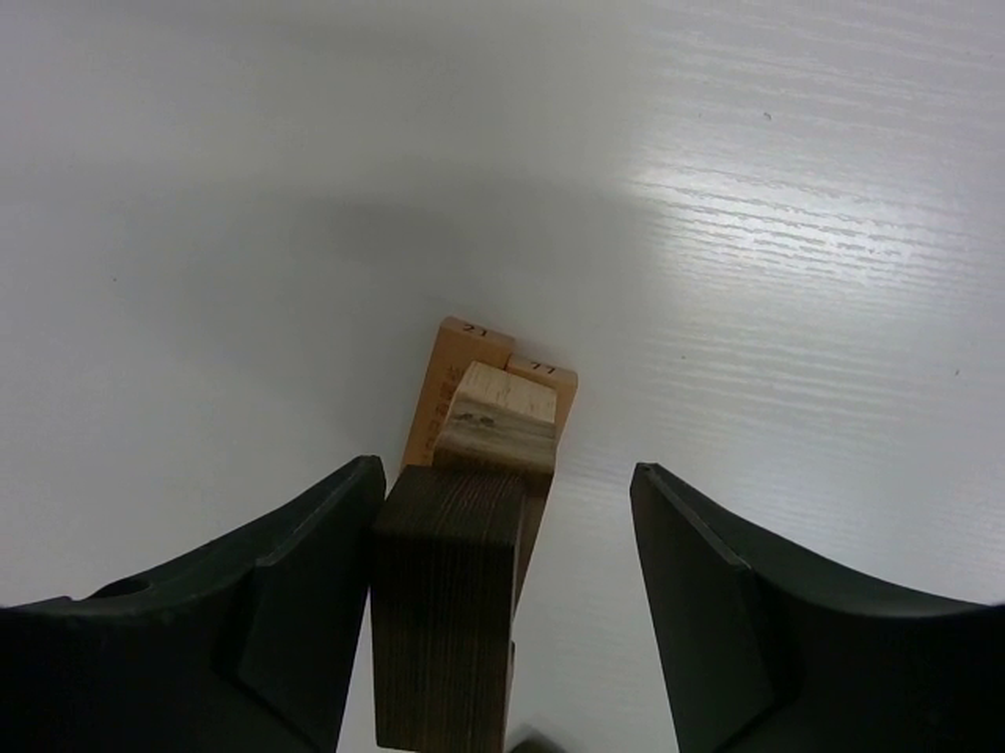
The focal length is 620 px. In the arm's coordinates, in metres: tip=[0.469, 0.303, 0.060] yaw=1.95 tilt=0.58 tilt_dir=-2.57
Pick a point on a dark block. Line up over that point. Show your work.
Dark block: at (448, 614)
Going straight down, the gripper lands at: (502, 473)
Gap right in the picture ≈ -0.007 m
Gap up in the picture ≈ -0.019 m
Picture right, in the arm's axes = (cos(yaw), sin(yaw)) = (cos(1.95), sin(1.95)) = (-0.370, 0.929)
Picture up, in the arm's axes = (-sin(yaw), cos(yaw)) = (-0.929, -0.370)
Move = gap right * picture right + gap up * picture up = -0.007 * (-0.370, 0.929) + (-0.019) * (-0.929, -0.370) = (0.020, 0.001) m
Goal = tip + move = (0.469, 0.303) + (0.020, 0.001) = (0.489, 0.304) m
Length of the move = sqrt(0.020^2 + 0.001^2) = 0.02002 m
Lined up before moving (within 0.02 m)? 0.02002 >= 0.02, so no
